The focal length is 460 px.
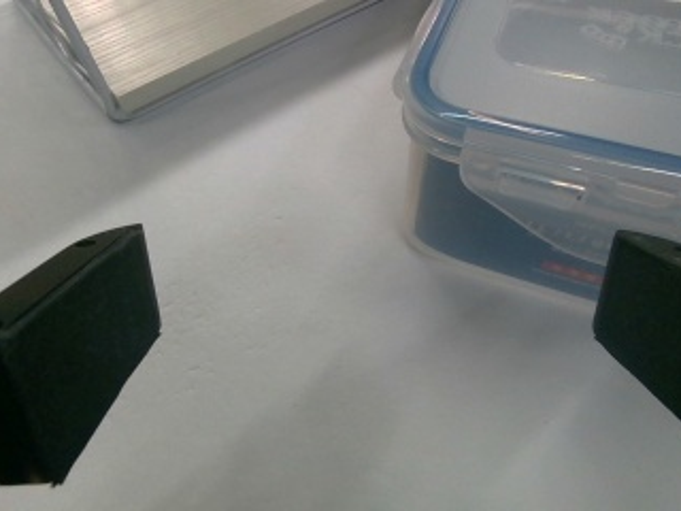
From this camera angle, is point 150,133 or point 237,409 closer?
point 237,409

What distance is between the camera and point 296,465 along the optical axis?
13.1 cm

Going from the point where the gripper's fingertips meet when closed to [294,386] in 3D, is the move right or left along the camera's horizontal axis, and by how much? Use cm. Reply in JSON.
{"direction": "left", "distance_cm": 2.5}

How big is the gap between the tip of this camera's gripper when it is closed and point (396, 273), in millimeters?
56

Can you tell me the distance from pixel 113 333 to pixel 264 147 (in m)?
0.139

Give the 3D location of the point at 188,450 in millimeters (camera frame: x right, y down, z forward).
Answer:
(-44, 57, 134)

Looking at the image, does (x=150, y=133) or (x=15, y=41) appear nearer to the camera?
(x=150, y=133)

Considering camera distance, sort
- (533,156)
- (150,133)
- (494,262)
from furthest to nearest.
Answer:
(150,133), (494,262), (533,156)

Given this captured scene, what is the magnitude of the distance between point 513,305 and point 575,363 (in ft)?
0.085

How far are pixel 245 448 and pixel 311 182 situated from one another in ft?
0.345

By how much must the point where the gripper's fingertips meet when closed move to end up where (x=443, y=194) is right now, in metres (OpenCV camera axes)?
(0.023, -0.022, 0.038)

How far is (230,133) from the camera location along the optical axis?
0.688 feet

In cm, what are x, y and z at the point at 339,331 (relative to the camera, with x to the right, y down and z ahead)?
(0.0, 2.5, 15.4)

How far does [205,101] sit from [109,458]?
0.160 meters

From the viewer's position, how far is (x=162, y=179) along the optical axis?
195mm

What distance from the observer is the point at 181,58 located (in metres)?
0.219

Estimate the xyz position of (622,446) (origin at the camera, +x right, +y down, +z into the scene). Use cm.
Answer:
(8.1, 5.5, 13.1)

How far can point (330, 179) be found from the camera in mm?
192

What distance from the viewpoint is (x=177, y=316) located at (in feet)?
0.521

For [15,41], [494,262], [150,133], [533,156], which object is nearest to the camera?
[533,156]

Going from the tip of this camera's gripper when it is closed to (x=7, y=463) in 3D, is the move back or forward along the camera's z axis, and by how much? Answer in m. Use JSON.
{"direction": "back", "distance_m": 0.048}

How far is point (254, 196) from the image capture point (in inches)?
7.41

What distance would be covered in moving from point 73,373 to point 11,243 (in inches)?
5.55

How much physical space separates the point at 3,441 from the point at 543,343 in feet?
0.465

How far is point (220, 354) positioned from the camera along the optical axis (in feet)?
0.495

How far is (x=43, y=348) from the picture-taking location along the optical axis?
6.4cm

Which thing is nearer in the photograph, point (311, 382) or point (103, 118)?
point (311, 382)
